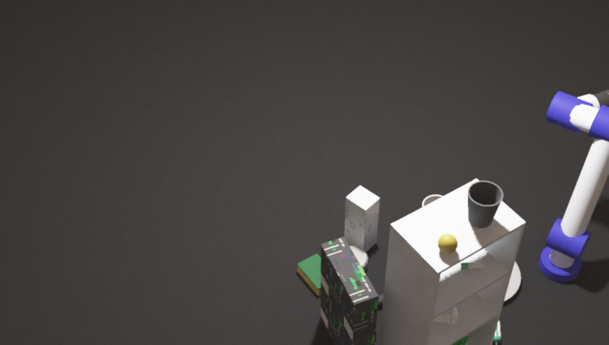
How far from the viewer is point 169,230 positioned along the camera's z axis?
91.95 inches

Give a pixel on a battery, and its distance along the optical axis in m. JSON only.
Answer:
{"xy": [471, 265], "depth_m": 1.806}

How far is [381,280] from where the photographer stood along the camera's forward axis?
7.228 feet

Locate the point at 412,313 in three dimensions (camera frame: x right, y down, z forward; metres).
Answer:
(0.235, 0.306, 1.782)

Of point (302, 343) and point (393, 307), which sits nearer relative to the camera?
point (393, 307)

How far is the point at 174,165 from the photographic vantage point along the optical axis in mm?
2519

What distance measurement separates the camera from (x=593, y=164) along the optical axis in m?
2.007

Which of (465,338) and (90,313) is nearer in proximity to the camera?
(465,338)

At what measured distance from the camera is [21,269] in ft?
7.358

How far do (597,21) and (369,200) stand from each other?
1409 mm

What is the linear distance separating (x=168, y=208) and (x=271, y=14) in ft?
3.325

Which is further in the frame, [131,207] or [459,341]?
[131,207]

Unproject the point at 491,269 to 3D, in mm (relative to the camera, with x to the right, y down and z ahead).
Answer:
(413, 213, 1814)

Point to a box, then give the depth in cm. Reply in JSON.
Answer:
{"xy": [361, 218], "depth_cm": 217.0}

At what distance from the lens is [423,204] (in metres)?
2.240

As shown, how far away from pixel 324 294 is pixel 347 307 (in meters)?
0.169

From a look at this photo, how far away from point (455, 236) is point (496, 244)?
0.181 m

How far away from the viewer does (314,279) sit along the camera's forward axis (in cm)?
216.5

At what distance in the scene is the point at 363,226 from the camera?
2.184 meters
